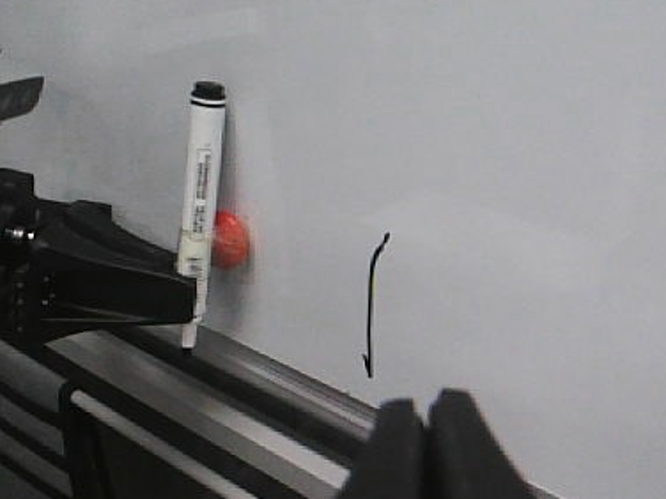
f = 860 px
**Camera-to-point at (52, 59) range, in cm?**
49.6 cm

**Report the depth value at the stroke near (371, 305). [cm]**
38.3 cm

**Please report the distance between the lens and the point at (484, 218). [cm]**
32.3 cm

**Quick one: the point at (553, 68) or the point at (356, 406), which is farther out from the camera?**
The point at (356, 406)

